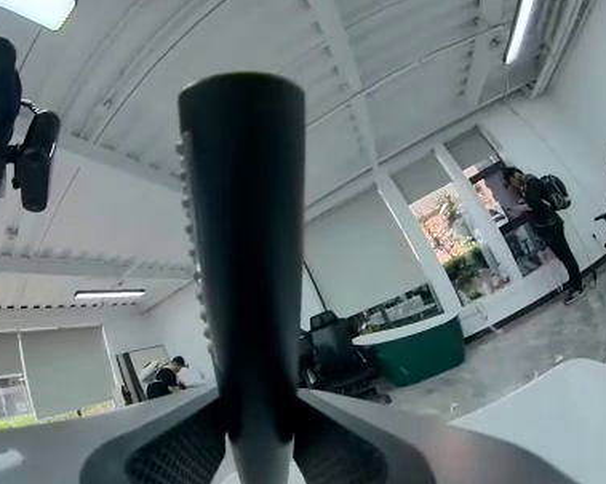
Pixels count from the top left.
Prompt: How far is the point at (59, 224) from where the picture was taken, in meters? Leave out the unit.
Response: 1.727

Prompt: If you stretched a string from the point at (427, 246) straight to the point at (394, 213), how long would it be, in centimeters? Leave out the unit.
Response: 65.1

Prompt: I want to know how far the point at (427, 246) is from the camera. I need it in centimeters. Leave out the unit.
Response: 315.9

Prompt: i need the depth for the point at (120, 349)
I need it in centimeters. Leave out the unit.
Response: 375.2

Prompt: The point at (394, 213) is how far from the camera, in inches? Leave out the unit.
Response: 133.9

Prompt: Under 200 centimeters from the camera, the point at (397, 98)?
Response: Nope

